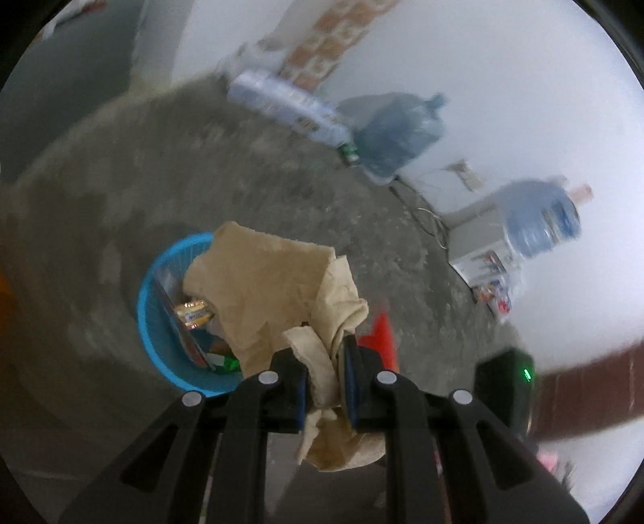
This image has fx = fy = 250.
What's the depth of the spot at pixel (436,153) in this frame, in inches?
Around 39.8 in.

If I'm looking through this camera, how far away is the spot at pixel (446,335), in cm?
Around 99.1 cm.

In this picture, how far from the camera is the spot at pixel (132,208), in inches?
Around 18.4 in.

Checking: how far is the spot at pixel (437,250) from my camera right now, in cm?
Around 115.8 cm.

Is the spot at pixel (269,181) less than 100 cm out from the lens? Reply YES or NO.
YES.

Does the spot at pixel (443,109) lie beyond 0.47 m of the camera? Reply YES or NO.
YES.

